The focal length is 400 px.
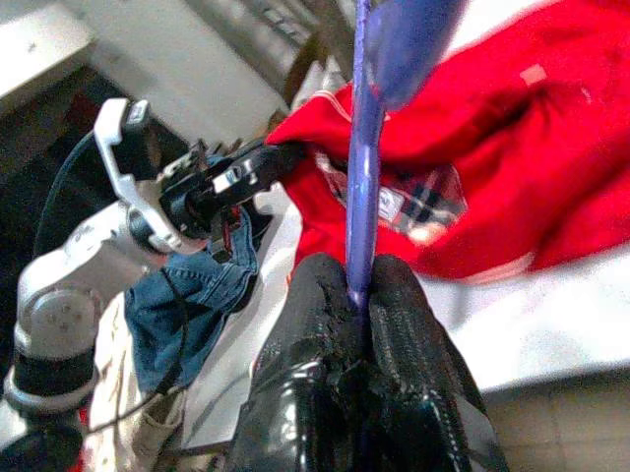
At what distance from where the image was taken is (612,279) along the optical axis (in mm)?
186

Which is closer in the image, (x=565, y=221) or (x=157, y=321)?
(x=565, y=221)

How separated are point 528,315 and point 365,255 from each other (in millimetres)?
170

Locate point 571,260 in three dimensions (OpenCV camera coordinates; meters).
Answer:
(0.136, 0.015, 0.204)

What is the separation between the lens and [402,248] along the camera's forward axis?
0.285 metres

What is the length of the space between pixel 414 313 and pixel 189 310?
1.610 ft

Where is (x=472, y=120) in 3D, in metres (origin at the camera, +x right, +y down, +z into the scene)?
(0.112, -0.077, 0.271)

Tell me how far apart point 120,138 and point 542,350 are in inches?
10.96

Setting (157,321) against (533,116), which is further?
(157,321)

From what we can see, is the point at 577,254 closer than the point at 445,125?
Yes

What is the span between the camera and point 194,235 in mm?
324

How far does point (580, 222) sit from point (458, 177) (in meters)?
0.081

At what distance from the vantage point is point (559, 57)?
0.272 meters

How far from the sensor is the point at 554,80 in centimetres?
25.6

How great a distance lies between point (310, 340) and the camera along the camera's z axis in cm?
6.2

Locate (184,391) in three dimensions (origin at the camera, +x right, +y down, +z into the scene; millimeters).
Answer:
(-151, 190, 468)

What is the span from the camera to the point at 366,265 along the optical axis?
0.262 ft

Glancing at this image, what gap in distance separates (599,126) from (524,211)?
5.8 cm

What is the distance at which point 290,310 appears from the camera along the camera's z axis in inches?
2.77

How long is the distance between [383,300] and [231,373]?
0.371 meters

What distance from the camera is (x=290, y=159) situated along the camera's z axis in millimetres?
310

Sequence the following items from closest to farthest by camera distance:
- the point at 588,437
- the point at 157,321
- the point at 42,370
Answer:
the point at 42,370, the point at 157,321, the point at 588,437

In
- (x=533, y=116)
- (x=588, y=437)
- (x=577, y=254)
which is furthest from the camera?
(x=588, y=437)
